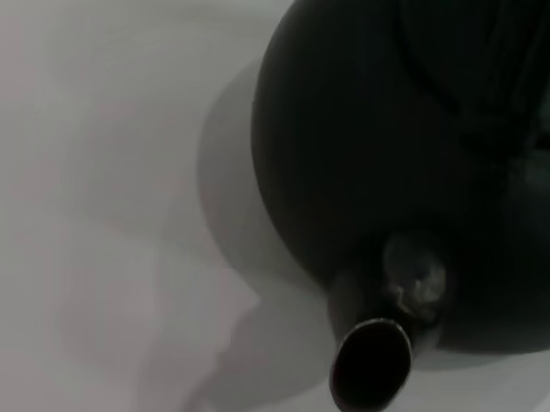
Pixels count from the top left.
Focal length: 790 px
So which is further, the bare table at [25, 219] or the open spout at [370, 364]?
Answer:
the bare table
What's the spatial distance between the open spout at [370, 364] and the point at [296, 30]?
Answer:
10.4 centimeters
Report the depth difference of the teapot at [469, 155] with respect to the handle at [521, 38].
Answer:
2.8 centimeters
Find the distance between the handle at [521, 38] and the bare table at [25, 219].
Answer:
16.6 centimeters
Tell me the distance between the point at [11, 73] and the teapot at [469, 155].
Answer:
17.5 centimeters
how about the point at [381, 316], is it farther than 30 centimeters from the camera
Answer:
no
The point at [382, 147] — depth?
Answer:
19.7 centimeters
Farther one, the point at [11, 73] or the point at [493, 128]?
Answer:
the point at [11, 73]
